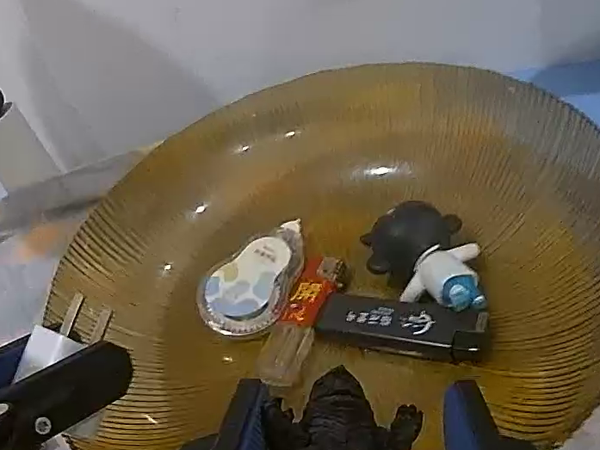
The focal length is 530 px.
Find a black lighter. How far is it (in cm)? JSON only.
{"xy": [403, 325], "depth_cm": 24.1}
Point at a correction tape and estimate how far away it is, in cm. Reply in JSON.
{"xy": [246, 290], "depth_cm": 27.4}
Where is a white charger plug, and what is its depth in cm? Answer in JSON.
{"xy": [45, 342], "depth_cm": 15.2}
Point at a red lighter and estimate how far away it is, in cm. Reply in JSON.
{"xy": [307, 302], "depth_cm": 26.7}
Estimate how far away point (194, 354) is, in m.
0.26
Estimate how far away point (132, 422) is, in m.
0.20
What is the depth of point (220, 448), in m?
0.09
